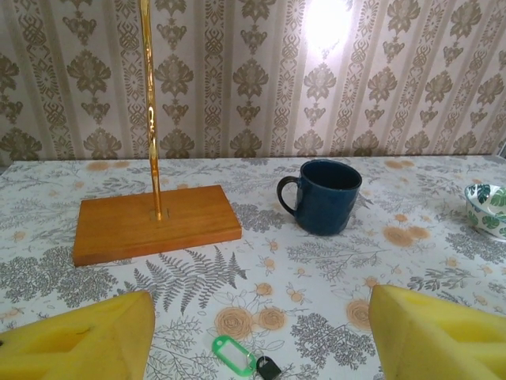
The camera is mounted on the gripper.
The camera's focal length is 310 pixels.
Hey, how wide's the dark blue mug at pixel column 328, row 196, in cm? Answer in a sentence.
The width across the dark blue mug at pixel column 328, row 196 works out to 10.9 centimeters.
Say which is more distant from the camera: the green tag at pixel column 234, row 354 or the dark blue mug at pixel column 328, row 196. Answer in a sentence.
Of the green tag at pixel column 234, row 354 and the dark blue mug at pixel column 328, row 196, the more distant from the viewpoint is the dark blue mug.
